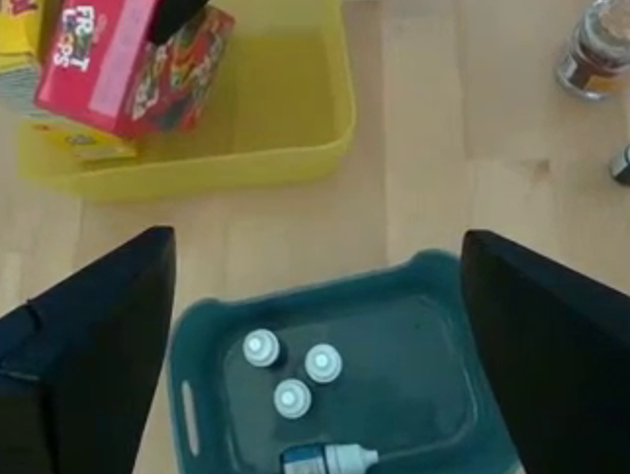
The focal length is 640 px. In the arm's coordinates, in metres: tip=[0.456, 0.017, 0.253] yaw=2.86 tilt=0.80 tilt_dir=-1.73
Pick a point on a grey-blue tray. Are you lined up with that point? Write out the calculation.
Grey-blue tray: at (212, 355)
Going straight down, the gripper lands at: (341, 384)
Error right in the image ~ -0.065 m
Error up in the image ~ 0.013 m
Image right, in the arm's axes = (cos(yaw), sin(yaw)) = (cos(2.86), sin(2.86)) = (-0.961, 0.278)
Image up, in the arm's axes = (-sin(yaw), cos(yaw)) = (-0.278, -0.961)
Move = error right * image right + error up * image up = -0.065 * (-0.961, 0.278) + 0.013 * (-0.278, -0.961) = (0.059, -0.031) m
Target = tip + move = (0.456, 0.017) + (0.059, -0.031) = (0.515, -0.014) m
Length of the move = sqrt(0.059**2 + (-0.031)**2) = 0.067 m
Lined up (within 0.02 m)? 0.067 >= 0.02, so no
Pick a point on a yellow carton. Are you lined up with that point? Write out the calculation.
Yellow carton: at (14, 8)
Going straight down, the gripper lands at: (341, 384)
Error right in the image ~ -0.144 m
Error up in the image ~ 0.160 m
Image right, in the arm's axes = (cos(yaw), sin(yaw)) = (cos(2.86), sin(2.86)) = (-0.961, 0.278)
Image up, in the arm's axes = (-sin(yaw), cos(yaw)) = (-0.278, -0.961)
Move = error right * image right + error up * image up = -0.144 * (-0.961, 0.278) + 0.160 * (-0.278, -0.961) = (0.094, -0.194) m
Target = tip + move = (0.456, 0.017) + (0.094, -0.194) = (0.550, -0.177) m
Length of the move = sqrt(0.094**2 + (-0.194)**2) = 0.216 m
Lined up (within 0.02 m)? 0.216 >= 0.02, so no
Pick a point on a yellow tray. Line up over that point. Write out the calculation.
Yellow tray: at (282, 130)
Going straight down, the gripper lands at: (341, 384)
Error right in the image ~ -0.028 m
Error up in the image ~ 0.151 m
Image right, in the arm's axes = (cos(yaw), sin(yaw)) = (cos(2.86), sin(2.86)) = (-0.961, 0.278)
Image up, in the arm's axes = (-sin(yaw), cos(yaw)) = (-0.278, -0.961)
Move = error right * image right + error up * image up = -0.028 * (-0.961, 0.278) + 0.151 * (-0.278, -0.961) = (-0.015, -0.153) m
Target = tip + move = (0.456, 0.017) + (-0.015, -0.153) = (0.441, -0.136) m
Length of the move = sqrt((-0.015)**2 + (-0.153)**2) = 0.154 m
Lined up before moving (within 0.02 m)? 0.154 >= 0.02, so no
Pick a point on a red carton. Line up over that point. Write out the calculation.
Red carton: at (124, 51)
Going straight down, the gripper lands at: (341, 384)
Error right in the image ~ -0.084 m
Error up in the image ~ 0.127 m
Image right, in the arm's axes = (cos(yaw), sin(yaw)) = (cos(2.86), sin(2.86)) = (-0.961, 0.278)
Image up, in the arm's axes = (-sin(yaw), cos(yaw)) = (-0.278, -0.961)
Move = error right * image right + error up * image up = -0.084 * (-0.961, 0.278) + 0.127 * (-0.278, -0.961) = (0.045, -0.145) m
Target = tip + move = (0.456, 0.017) + (0.045, -0.145) = (0.501, -0.128) m
Length of the move = sqrt(0.045**2 + (-0.145)**2) = 0.152 m
Lined up before moving (within 0.02 m)? 0.152 >= 0.02, so no
